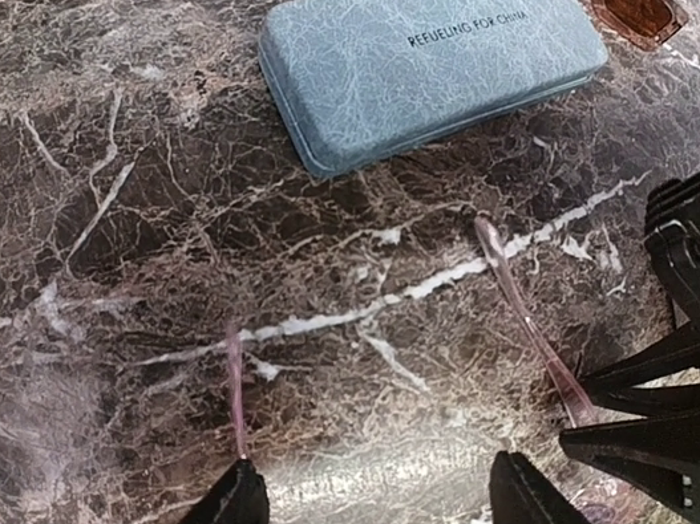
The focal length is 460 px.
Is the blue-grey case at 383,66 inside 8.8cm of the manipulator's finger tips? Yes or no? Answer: No.
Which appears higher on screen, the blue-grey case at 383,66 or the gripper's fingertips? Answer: The blue-grey case at 383,66.
